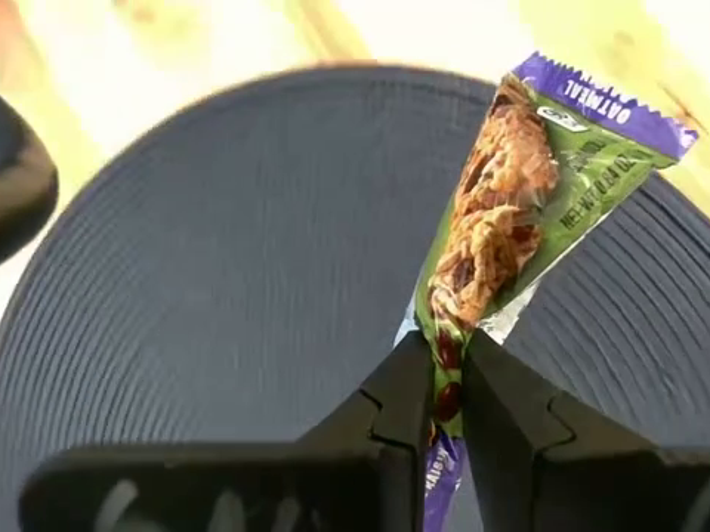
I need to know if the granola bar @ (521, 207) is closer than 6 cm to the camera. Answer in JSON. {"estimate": false}
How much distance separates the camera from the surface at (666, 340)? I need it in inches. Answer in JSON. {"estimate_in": 5.9}
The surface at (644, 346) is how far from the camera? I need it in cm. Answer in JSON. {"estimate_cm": 15.2}
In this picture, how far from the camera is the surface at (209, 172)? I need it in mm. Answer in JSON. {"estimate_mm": 211}
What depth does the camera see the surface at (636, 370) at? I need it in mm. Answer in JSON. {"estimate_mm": 152}
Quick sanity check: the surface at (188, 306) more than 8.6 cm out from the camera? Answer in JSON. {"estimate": true}
